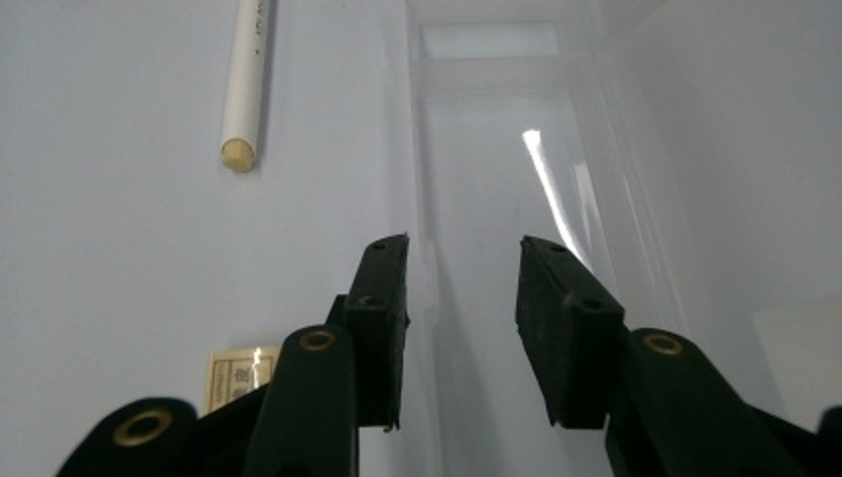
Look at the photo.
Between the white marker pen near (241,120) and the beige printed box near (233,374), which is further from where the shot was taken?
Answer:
That would be the white marker pen.
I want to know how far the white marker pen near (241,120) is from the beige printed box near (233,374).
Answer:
It's about 9.4 centimetres.
